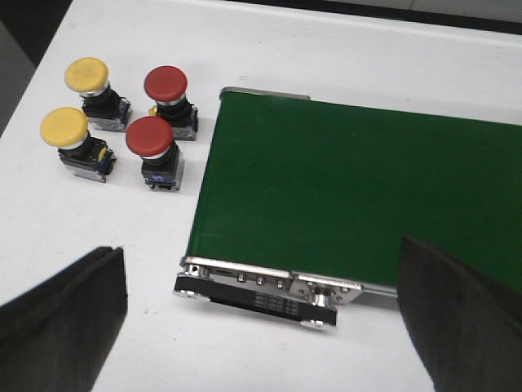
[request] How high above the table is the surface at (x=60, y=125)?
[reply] 7.4 centimetres
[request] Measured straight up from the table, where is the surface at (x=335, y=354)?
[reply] 0.0 centimetres
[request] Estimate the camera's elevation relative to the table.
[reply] 35.7 centimetres
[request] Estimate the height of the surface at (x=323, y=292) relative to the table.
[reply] 4.7 centimetres
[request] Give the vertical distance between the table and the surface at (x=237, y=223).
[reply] 7.0 centimetres
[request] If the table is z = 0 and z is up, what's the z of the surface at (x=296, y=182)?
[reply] 6.9 centimetres
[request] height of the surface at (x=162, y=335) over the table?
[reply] 0.0 centimetres
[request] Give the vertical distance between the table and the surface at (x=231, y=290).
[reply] 6.4 centimetres
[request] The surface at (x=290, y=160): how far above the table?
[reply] 6.9 centimetres
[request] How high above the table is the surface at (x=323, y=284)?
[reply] 6.4 centimetres
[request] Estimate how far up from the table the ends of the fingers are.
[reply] 23.8 centimetres
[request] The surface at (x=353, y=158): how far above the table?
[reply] 7.0 centimetres
